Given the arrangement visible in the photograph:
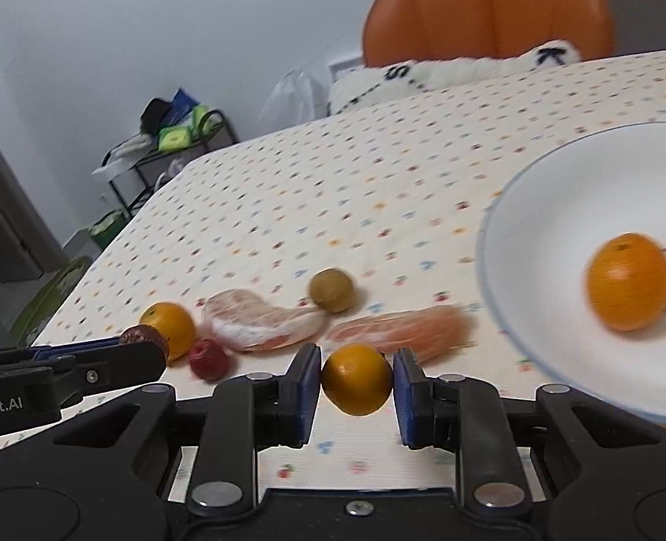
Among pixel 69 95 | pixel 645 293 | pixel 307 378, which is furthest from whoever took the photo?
pixel 69 95

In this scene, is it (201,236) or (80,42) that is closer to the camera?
(201,236)

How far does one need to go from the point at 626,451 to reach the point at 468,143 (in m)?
0.356

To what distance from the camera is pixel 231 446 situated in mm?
72

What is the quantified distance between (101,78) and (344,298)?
2.204 m

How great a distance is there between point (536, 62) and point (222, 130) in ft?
5.090

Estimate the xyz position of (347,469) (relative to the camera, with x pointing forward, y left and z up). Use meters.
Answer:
(0.196, -0.006, -0.086)

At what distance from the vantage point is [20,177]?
230.1 cm

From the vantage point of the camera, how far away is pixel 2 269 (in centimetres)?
274.3

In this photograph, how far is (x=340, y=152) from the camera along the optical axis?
459mm

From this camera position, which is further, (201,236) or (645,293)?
(201,236)

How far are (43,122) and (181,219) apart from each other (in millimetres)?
2349

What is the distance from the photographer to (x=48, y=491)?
0.053 metres

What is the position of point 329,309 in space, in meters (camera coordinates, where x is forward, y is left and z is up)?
(0.273, 0.002, -0.022)

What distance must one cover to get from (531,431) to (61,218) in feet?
9.871

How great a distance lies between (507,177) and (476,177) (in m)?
0.024

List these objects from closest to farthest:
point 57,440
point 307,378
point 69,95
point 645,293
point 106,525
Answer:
point 106,525 < point 57,440 < point 307,378 < point 645,293 < point 69,95

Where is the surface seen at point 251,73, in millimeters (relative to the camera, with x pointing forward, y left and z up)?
(1801, 334, 782)

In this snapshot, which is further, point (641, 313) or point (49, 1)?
point (49, 1)

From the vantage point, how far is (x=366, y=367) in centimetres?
12.7

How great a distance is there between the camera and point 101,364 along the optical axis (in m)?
0.162

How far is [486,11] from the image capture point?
0.715 meters

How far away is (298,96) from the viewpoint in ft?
5.177
